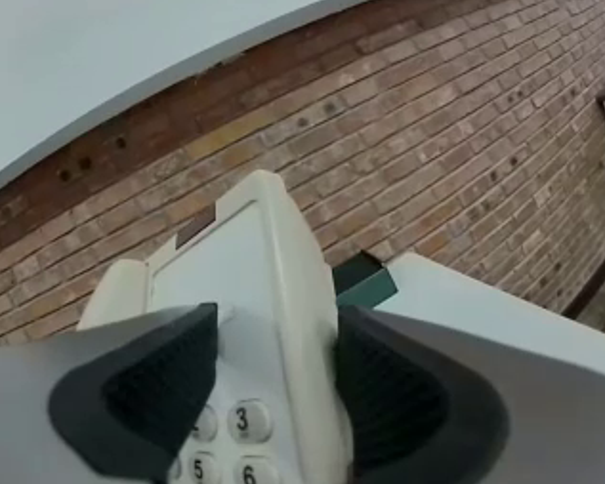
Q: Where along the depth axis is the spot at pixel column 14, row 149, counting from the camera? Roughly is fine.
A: about 47 cm
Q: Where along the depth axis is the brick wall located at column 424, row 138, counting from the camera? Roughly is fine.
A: about 77 cm
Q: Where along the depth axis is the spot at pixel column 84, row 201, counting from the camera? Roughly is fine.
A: about 65 cm
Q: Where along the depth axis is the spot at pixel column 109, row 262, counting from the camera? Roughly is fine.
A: about 70 cm
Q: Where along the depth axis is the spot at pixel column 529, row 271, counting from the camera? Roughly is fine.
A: about 93 cm
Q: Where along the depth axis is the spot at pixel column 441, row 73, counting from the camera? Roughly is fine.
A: about 74 cm
